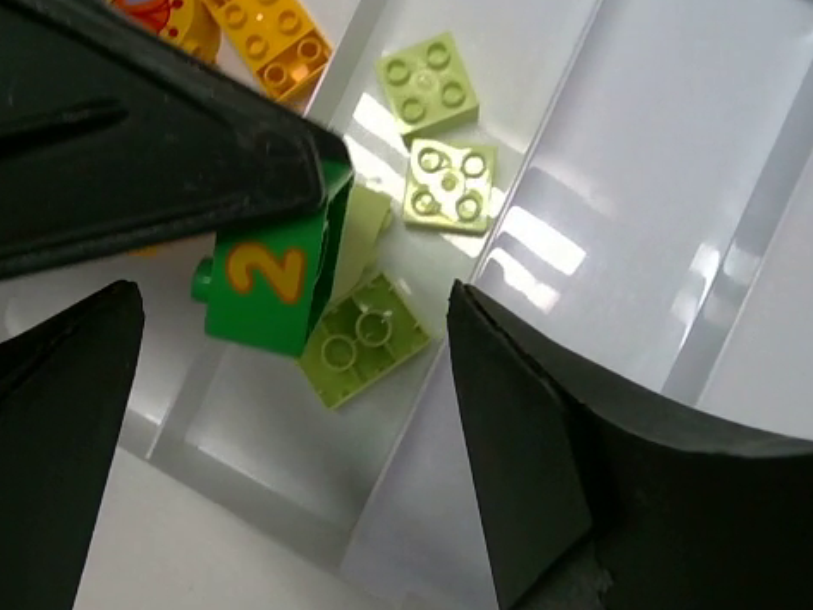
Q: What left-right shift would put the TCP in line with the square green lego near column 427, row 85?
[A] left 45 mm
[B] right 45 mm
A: [B] right 45 mm
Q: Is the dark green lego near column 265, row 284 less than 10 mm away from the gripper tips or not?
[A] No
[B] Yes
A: [A] No
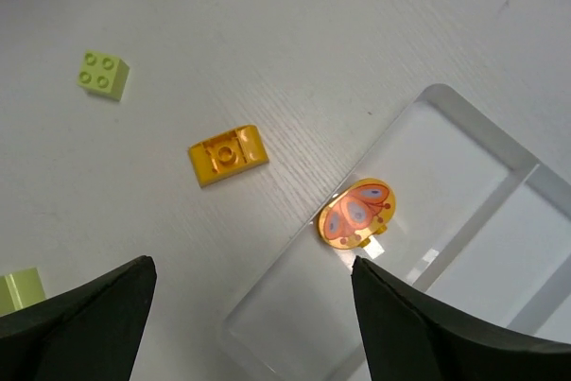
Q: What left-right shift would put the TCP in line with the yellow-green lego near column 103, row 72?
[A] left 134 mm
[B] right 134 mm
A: [A] left 134 mm
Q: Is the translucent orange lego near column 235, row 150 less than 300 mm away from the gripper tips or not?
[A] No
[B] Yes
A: [B] Yes
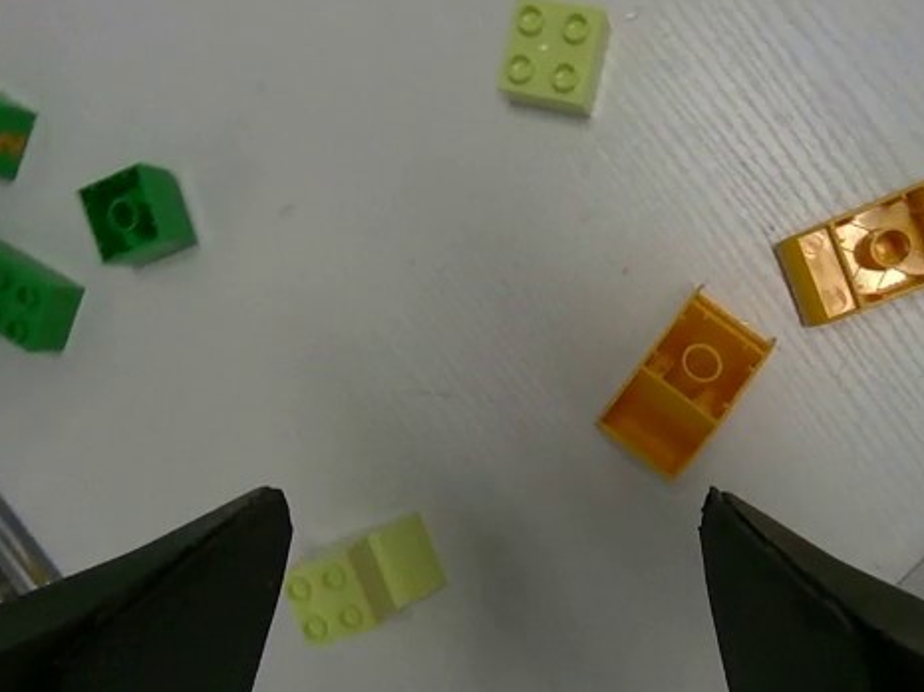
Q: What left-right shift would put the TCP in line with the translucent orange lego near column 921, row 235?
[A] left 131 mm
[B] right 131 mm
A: [B] right 131 mm
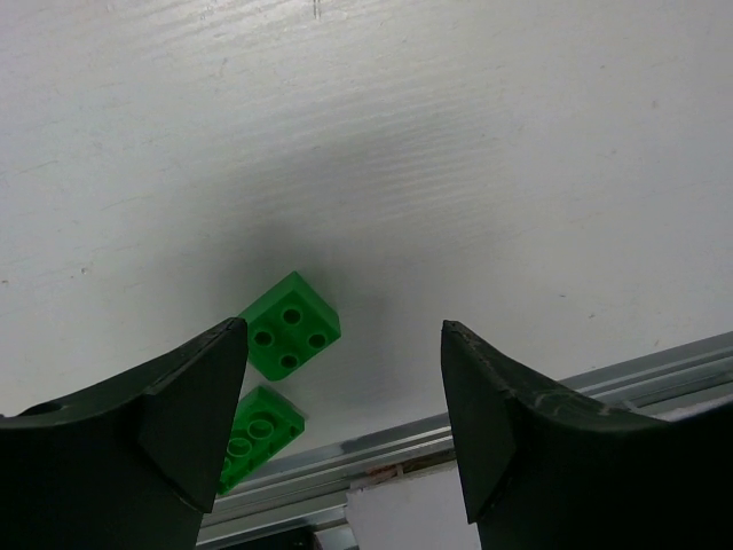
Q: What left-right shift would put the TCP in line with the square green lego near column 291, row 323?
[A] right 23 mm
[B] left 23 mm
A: [B] left 23 mm
